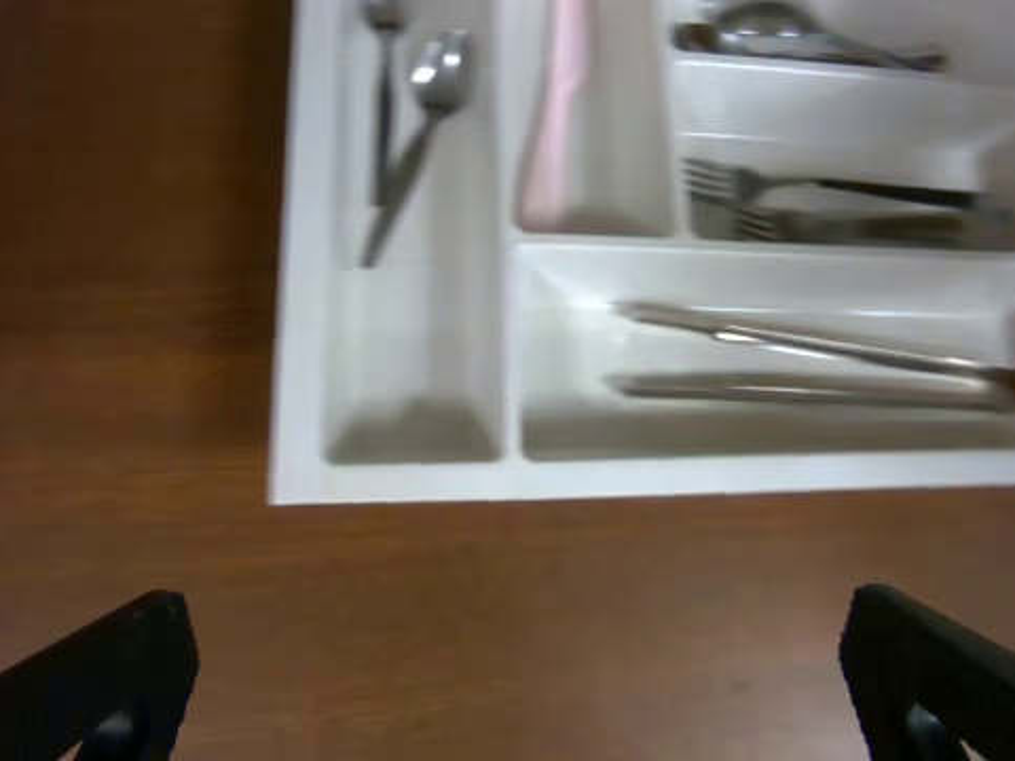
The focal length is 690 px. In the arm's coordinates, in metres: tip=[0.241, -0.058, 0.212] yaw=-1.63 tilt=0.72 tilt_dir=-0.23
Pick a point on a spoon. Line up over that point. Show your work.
Spoon: at (440, 81)
Where the gripper would land: (449, 580)
Offset right in the image ≈ -0.015 m
Offset up in the image ≈ 0.246 m
Image right, in the arm's axes = (cos(yaw), sin(yaw)) = (cos(-1.63), sin(-1.63)) = (-0.059, -0.998)
Image up, in the arm's axes = (-sin(yaw), cos(yaw)) = (0.998, -0.059)
Move = offset right * image right + offset up * image up = -0.015 * (-0.059, -0.998) + 0.246 * (0.998, -0.059) = (0.246, 0.000) m
Goal = tip + move = (0.241, -0.058) + (0.246, 0.000) = (0.487, -0.058) m
Distance to move = sqrt(0.246^2 + 0.000^2) = 0.246 m
Already lined up (within 0.02 m)? 0.246 >= 0.02, so no
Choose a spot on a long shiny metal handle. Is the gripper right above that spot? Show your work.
Long shiny metal handle: at (402, 180)
Where the gripper would land: (449, 580)
Offset right in the image ≈ -0.031 m
Offset up in the image ≈ 0.198 m
Image right, in the arm's axes = (cos(yaw), sin(yaw)) = (cos(-1.63), sin(-1.63)) = (-0.059, -0.998)
Image up, in the arm's axes = (-sin(yaw), cos(yaw)) = (0.998, -0.059)
Move = offset right * image right + offset up * image up = -0.031 * (-0.059, -0.998) + 0.198 * (0.998, -0.059) = (0.199, 0.019) m
Goal = tip + move = (0.241, -0.058) + (0.199, 0.019) = (0.440, -0.039) m
Distance to move = sqrt(0.199^2 + 0.019^2) = 0.200 m
Lined up (within 0.02 m)? 0.200 >= 0.02, so no
